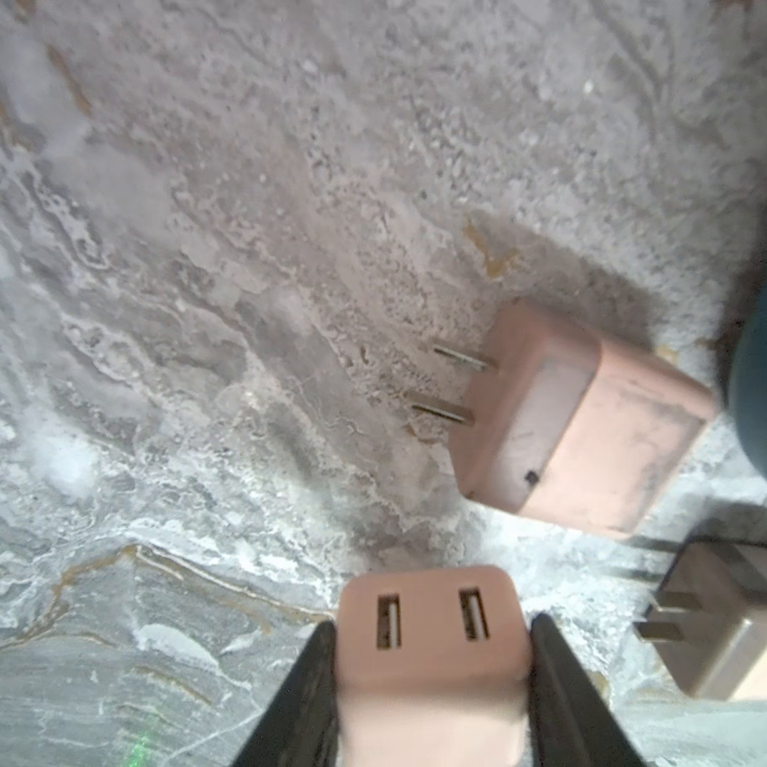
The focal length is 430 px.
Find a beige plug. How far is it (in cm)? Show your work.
Position in the image: (433, 635)
Opposite edges: (335, 666), (530, 666)
Size in the image = 530 - 335 = 195 px
True size ≈ 3.6 cm
Distance from the camera = focal length · true size / size in the image = 430 · 3.6 / 195 = 7.9 cm
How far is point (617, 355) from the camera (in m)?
0.084
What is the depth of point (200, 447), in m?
0.111
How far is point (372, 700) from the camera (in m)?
0.076
